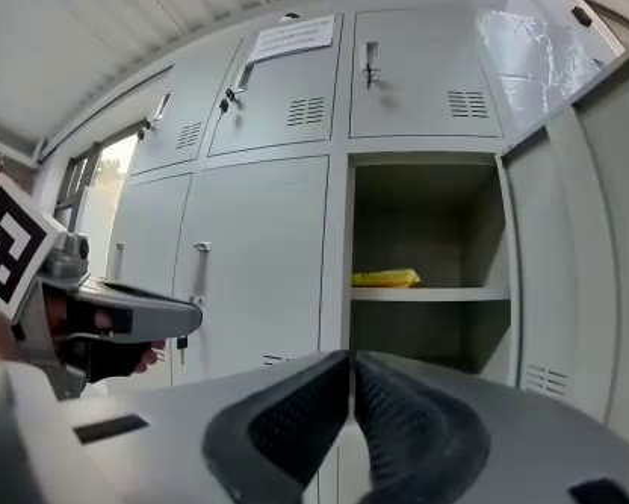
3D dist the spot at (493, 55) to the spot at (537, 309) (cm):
48
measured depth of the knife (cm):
not in frame
